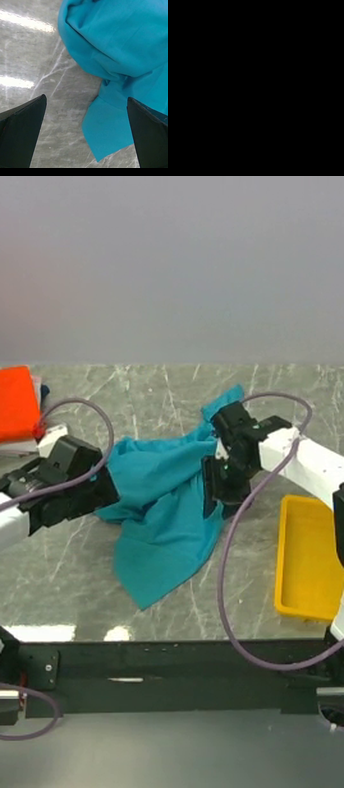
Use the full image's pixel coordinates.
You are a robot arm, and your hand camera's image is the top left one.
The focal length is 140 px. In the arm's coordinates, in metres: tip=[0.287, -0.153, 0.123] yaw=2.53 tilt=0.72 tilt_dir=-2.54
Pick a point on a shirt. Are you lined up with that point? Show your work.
Shirt: at (135, 39)
Going straight down, the gripper lands at: (70, 79)
Gap right in the image ≈ 0.085 m
Gap up in the image ≈ 0.068 m
Image right, in the arm's axes = (cos(yaw), sin(yaw)) = (cos(2.53), sin(2.53)) = (-0.819, 0.574)
Image up, in the arm's axes = (-sin(yaw), cos(yaw)) = (-0.574, -0.819)
Move = gap right × image right + gap up × image up = 0.085 × (-0.819, 0.574) + 0.068 × (-0.574, -0.819) = (-0.109, -0.007) m
New position = tip + move = (0.287, -0.153) + (-0.109, -0.007) = (0.178, -0.160) m
Distance to move = √((-0.109)² + (-0.007)²) = 0.109 m
Lined up (within 0.02 m)? 0.109 ≥ 0.02, so no
